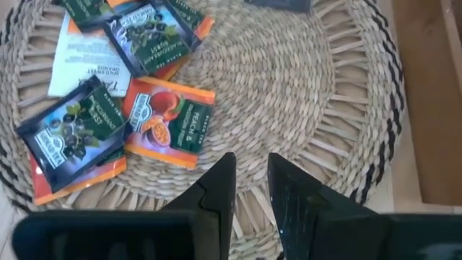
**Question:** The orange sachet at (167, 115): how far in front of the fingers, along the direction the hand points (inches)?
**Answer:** 3.5 inches.

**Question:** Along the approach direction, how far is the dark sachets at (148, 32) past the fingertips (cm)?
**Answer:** 13.1 centimetres.

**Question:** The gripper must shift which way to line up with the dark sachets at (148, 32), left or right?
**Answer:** Left.

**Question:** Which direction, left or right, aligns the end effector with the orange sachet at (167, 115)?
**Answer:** Left.

